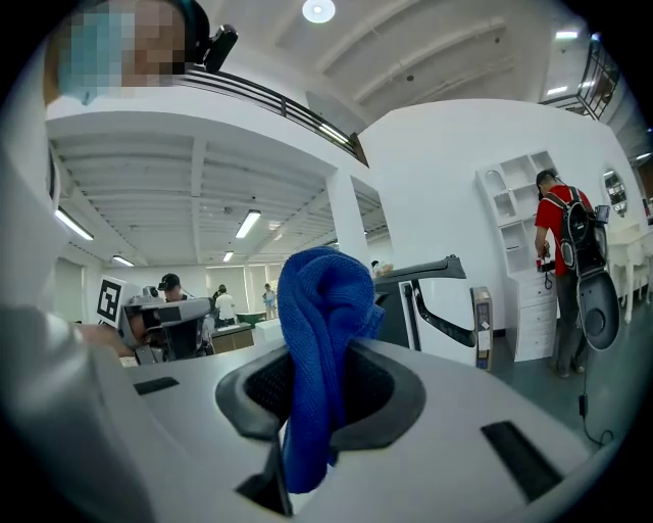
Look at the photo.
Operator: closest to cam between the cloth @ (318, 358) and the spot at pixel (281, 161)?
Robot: Between the cloth @ (318, 358) and the spot at pixel (281, 161), the one closer to the camera is the cloth @ (318, 358).
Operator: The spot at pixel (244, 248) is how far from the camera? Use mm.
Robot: The distance from the camera to the spot at pixel (244, 248) is 4565 mm.
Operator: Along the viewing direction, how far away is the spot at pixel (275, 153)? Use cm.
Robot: The depth of the spot at pixel (275, 153) is 132.1 cm.
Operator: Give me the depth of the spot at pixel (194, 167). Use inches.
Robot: The spot at pixel (194, 167) has a depth from the camera of 47.8 in.
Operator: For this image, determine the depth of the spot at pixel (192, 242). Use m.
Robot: From the viewpoint of this photo, the spot at pixel (192, 242) is 3.181 m away.
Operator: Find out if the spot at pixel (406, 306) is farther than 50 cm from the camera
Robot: yes
